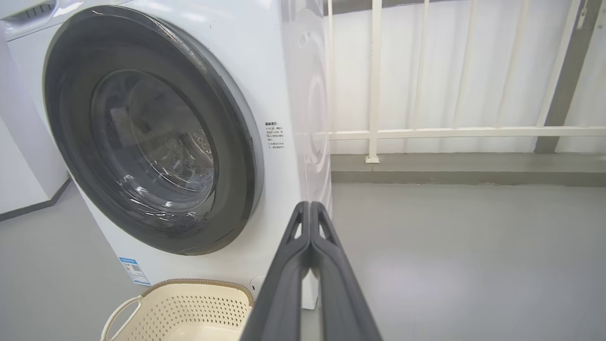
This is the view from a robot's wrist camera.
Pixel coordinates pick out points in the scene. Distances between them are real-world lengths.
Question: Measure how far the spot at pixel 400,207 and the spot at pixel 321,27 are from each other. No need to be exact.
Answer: Around 29 inches

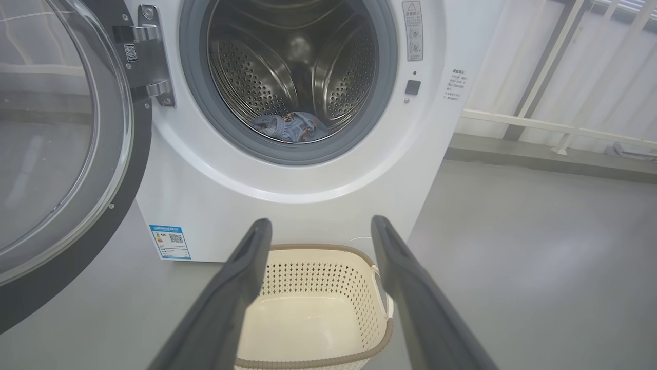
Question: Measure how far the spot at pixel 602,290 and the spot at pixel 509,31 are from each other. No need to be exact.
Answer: Around 42 inches

